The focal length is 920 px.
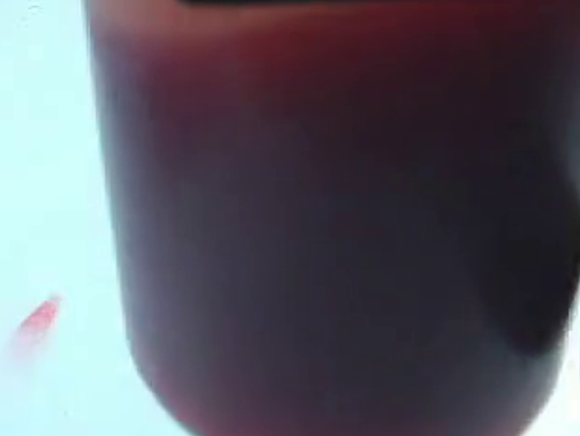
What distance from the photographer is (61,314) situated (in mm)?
330

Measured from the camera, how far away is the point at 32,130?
420mm

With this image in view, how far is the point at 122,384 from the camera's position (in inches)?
11.84

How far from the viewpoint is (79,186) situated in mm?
381

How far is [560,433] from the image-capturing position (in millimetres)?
263

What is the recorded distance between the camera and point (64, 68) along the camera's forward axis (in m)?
0.453

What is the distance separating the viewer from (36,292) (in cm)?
34.2

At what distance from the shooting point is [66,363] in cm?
31.3

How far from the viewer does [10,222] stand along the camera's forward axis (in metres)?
0.375
